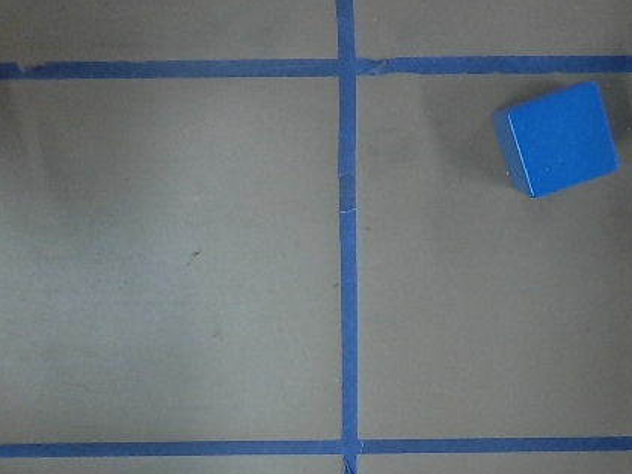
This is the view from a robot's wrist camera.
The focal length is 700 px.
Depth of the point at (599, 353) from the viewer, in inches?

Approximately 16.9 inches.

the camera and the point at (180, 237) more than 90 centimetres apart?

Nope

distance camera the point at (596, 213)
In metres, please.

Estimated at 0.415 metres.

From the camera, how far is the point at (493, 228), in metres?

The camera is 0.421 metres from the point at (493, 228).

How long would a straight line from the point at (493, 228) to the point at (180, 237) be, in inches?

I get 7.5 inches.

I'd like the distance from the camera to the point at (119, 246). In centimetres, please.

Depth: 43.9 centimetres.

